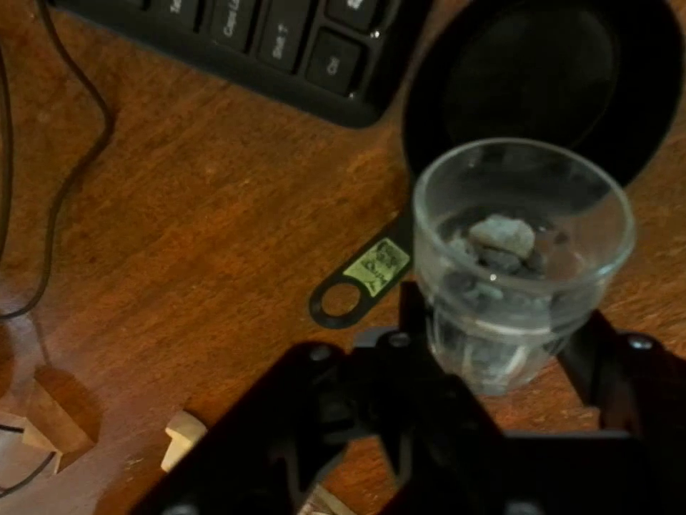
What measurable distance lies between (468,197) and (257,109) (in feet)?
0.387

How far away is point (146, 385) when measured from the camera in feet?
1.106

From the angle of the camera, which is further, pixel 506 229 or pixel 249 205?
pixel 249 205

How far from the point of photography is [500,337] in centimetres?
12.9

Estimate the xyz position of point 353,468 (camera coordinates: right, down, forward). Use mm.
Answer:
(7, 135, 336)

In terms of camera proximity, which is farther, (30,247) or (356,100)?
(30,247)

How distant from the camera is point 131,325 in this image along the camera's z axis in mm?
314

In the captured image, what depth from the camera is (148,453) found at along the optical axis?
373 mm

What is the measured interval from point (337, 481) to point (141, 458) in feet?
0.456

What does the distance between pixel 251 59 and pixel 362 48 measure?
42 millimetres

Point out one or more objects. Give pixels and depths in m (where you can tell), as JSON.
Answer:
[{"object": "label", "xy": [376, 266], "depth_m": 0.211}, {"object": "keys", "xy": [334, 61], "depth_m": 0.194}, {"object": "small glass cup", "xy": [516, 304]}]

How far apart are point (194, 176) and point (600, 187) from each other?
0.603ft

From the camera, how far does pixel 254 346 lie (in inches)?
11.81

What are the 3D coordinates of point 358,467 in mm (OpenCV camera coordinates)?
(10, 134, 335)

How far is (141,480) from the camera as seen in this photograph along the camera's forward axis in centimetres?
39.2

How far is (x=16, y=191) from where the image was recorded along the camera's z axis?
284 millimetres

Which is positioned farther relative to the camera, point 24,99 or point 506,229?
point 24,99

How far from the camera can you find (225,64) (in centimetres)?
20.4
